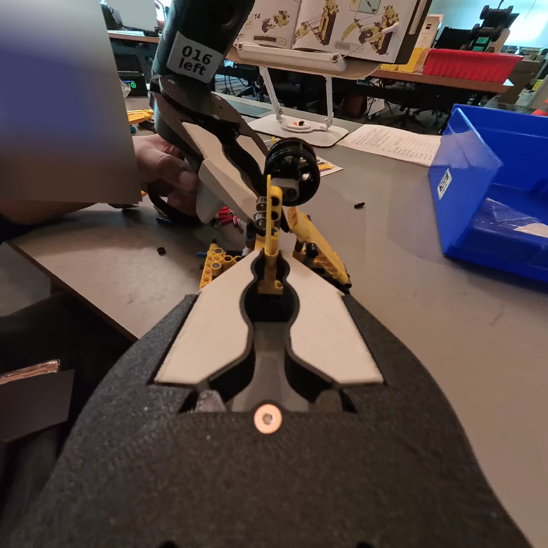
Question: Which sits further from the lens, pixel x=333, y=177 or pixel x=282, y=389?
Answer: pixel x=333, y=177

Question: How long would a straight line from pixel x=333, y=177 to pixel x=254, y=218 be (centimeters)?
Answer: 29.3cm

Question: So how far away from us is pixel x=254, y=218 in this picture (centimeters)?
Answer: 16.0cm

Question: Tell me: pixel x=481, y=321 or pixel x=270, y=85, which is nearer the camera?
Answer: pixel x=481, y=321

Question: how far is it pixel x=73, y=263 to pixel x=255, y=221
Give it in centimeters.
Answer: 19.8cm

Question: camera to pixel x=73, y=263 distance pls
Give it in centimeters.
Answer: 22.6cm

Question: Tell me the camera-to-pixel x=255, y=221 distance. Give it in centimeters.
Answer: 15.9cm

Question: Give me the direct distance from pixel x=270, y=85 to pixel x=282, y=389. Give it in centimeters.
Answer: 63.3cm

